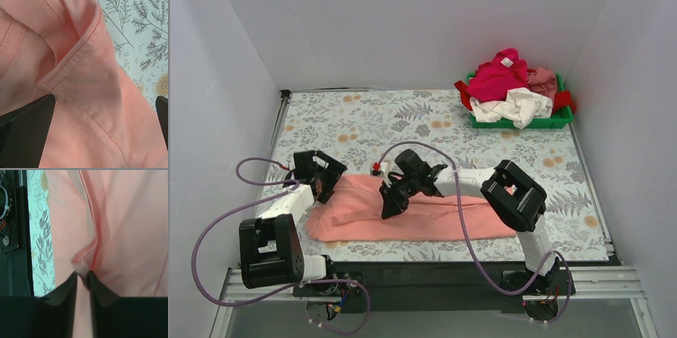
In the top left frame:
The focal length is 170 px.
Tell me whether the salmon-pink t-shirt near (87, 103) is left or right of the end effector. My answer: left.
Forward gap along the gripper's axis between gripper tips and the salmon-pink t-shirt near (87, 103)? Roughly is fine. Approx. 1 centimetre.
